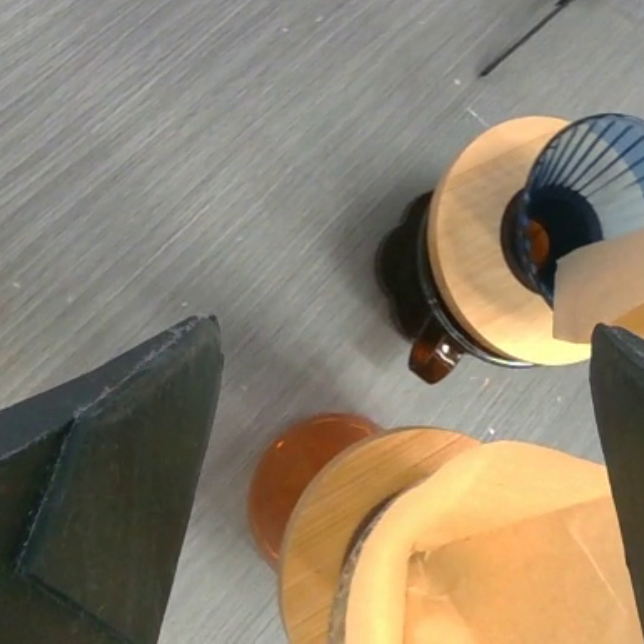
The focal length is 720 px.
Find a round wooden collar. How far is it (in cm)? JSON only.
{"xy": [501, 311], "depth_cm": 32.8}
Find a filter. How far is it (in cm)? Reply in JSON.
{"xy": [614, 184], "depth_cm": 33.6}
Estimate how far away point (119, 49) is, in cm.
37.5
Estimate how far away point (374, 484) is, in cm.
25.3
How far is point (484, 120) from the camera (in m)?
0.450
